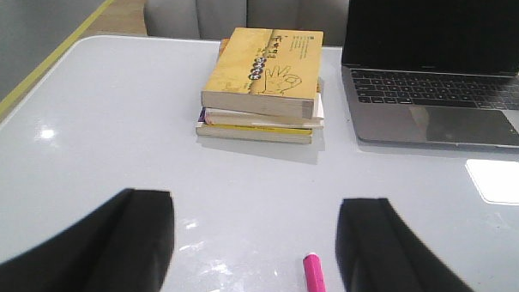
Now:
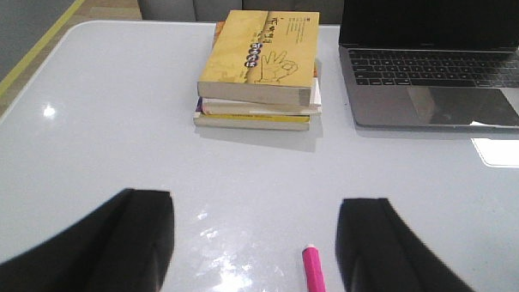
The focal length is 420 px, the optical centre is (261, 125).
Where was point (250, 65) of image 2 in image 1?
[253, 78]
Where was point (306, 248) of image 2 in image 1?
[307, 255]
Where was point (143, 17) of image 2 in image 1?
[149, 35]
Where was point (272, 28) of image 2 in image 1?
[276, 45]
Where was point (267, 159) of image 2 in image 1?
[268, 169]
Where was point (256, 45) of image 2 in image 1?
[261, 59]
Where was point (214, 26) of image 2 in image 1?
[219, 43]
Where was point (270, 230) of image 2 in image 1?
[271, 238]
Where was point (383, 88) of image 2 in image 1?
[385, 105]
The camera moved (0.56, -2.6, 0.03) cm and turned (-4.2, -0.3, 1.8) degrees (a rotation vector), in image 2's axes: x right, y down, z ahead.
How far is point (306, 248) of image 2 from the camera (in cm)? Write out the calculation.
Match in image 1: (307, 255)
Lens distortion: small
With the camera's turn undone = (307, 255) rotated by (4.2, 0.3, -1.8) degrees = (312, 221)
Disparity in y = 221 - 248 = -27 px
Pixels from centre = 221 - 125 = 96 px
Depth = (focal length · move down - pixels from centre · move ahead) / disparity = (420 · (-2.6) - 96 · 0.03) / (-27) = (-1092 - 2.88) / (-27) = -1094.88 / (-27) = 40.6 cm
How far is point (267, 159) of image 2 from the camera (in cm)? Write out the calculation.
Match in image 1: (268, 169)
Lens distortion: small
With the camera's turn undone = (268, 169) rotated by (4.2, 0.3, -1.8) degrees = (271, 138)
Disparity in y = 138 - 159 = -21 px
Pixels from centre = 138 - 125 = 13 px
Depth = (focal length · move down - pixels from centre · move ahead) / disparity = (420 · (-2.6) - 13 · 0.03) / (-21) = (-1092 - 0.39) / (-21) = -1092.39 / (-21) = 52.0 cm
